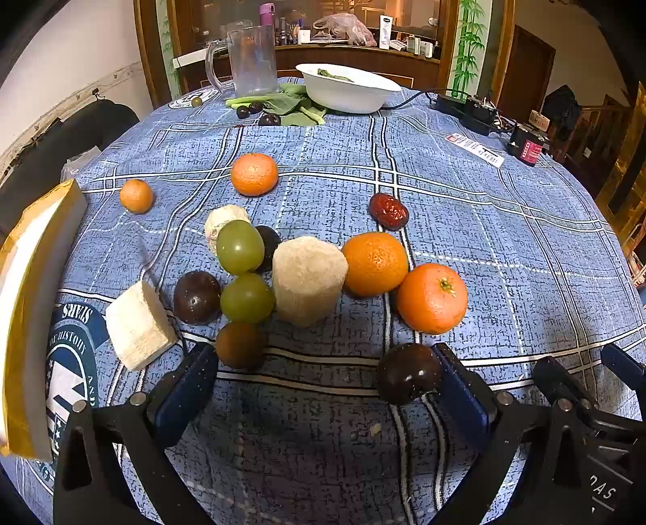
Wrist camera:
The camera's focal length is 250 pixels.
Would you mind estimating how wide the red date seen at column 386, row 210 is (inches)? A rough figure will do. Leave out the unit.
1
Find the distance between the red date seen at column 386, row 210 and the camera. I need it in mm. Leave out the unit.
153
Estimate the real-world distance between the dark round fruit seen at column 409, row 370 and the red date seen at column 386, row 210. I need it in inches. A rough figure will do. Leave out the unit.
4
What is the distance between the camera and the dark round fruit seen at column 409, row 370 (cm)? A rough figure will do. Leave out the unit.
8
